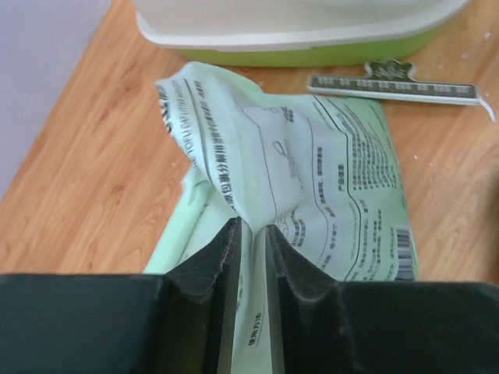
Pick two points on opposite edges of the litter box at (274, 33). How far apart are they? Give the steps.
Physical span ≈ 30.5 cm
Edge pixels: (142, 33), (437, 33)
Span in pixels = 437 - 142 = 295 px
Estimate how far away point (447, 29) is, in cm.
30.1
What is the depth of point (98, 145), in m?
0.471
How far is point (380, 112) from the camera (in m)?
0.293
